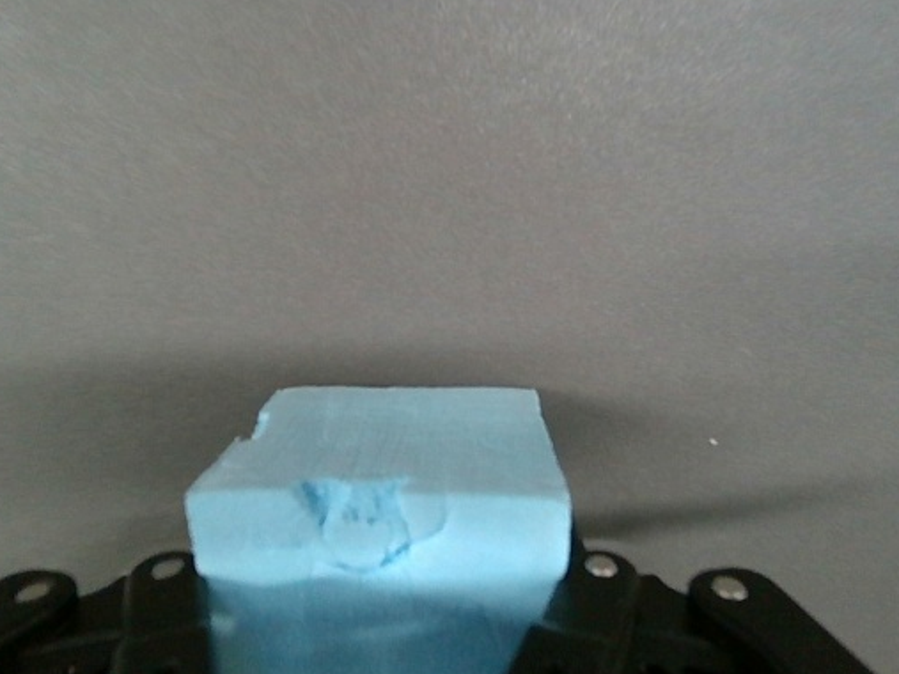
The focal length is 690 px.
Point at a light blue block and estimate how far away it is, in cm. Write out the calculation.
Pixel: (383, 534)
Edges: (192, 540), (568, 540)
Size in pixels = 568 - 192 = 376 px
Real size: about 6.2 cm
Depth = focal length * real size / size in pixels = 690 * 6.2 / 376 = 11.4 cm
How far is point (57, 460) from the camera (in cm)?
16.4
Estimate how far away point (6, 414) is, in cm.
16.4
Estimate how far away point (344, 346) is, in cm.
15.9
